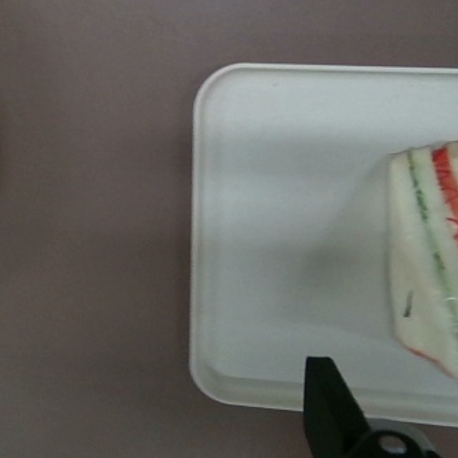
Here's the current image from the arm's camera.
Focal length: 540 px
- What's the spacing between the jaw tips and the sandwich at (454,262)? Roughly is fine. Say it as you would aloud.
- Nine inches
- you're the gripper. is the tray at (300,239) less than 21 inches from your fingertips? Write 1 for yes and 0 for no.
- 1
